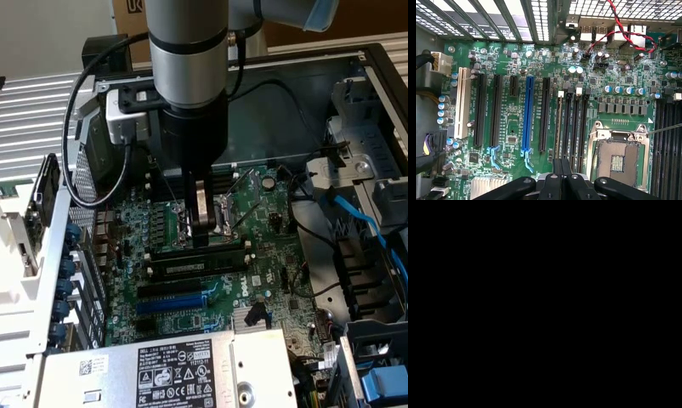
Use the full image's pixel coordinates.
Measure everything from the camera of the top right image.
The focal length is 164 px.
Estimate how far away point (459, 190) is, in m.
0.210
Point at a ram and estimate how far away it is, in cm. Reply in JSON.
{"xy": [560, 124], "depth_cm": 20.7}
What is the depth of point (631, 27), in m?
0.177
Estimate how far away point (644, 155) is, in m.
0.205
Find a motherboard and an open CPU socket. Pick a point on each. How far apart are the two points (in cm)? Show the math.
Motherboard: at (512, 166), depth ≈ 20.9 cm
Open CPU socket: at (619, 158), depth ≈ 20.6 cm
Offset across the image ≈ 13.7 cm
Depth offset = 20.9 - 20.6 = 0.3 cm
Straight-line distance = √(offset across the image² + depth offset²) = √(13.7² + 0.3²) = 13.7 cm
